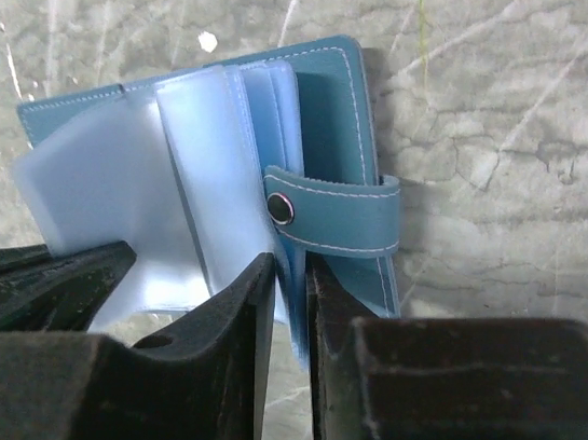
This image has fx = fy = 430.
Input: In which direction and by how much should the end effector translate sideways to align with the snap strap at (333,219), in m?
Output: Probably 0.011 m right.
